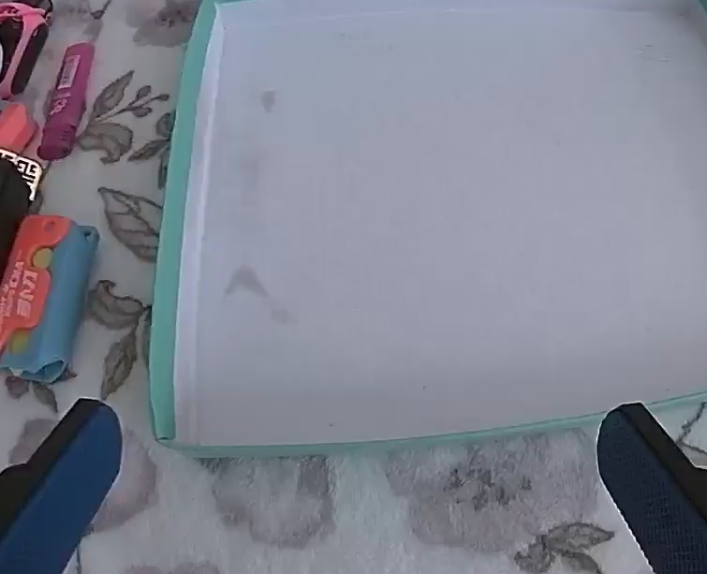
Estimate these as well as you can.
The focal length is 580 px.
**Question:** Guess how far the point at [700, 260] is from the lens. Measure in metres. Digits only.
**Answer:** 0.219

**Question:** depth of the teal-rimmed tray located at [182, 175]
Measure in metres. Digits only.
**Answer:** 0.227

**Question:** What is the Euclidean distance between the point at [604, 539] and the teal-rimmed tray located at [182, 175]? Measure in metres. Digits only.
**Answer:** 0.217

